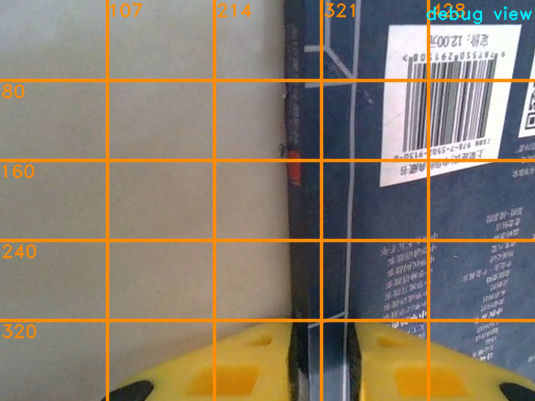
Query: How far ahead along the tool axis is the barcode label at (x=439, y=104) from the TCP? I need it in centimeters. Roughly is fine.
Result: 1
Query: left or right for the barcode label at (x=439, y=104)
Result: right
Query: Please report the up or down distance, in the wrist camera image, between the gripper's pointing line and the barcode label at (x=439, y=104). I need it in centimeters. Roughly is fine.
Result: up: 5
